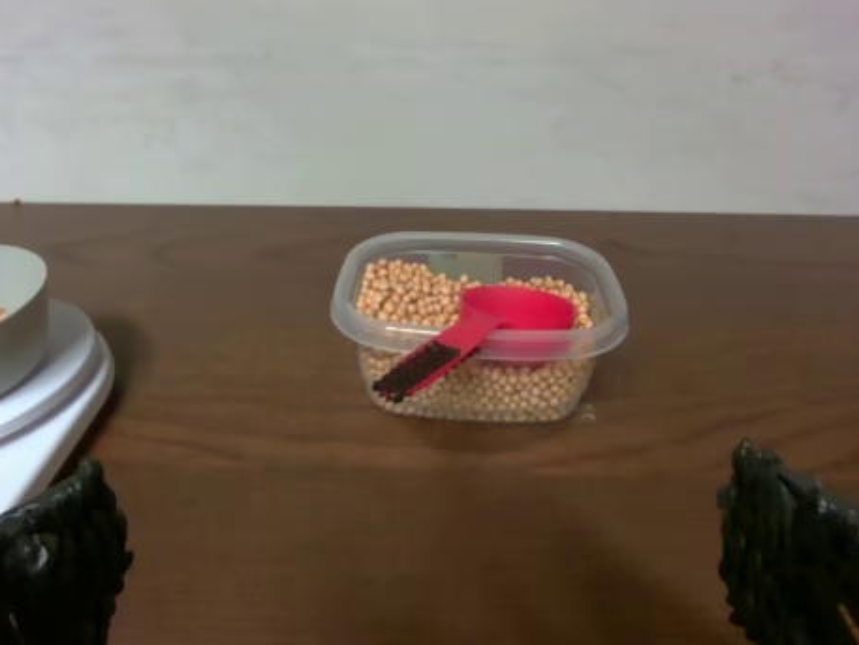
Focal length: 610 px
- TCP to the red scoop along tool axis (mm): 227
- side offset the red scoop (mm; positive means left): -57
